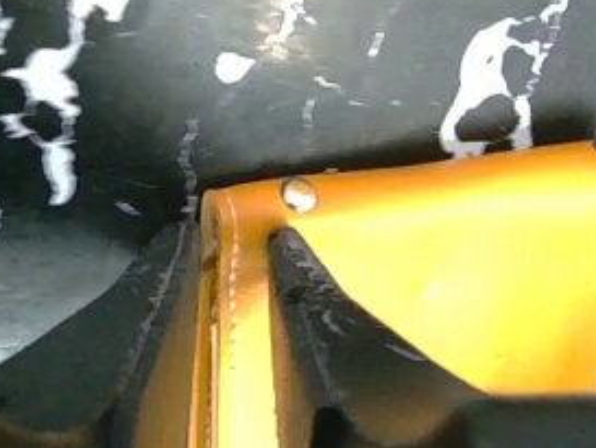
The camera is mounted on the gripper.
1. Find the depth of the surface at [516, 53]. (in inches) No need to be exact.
7
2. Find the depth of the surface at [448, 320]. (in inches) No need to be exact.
7
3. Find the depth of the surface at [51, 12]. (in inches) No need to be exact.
5
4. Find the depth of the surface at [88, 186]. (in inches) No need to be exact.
5
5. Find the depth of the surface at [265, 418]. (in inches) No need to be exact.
6
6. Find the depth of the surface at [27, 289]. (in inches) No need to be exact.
6
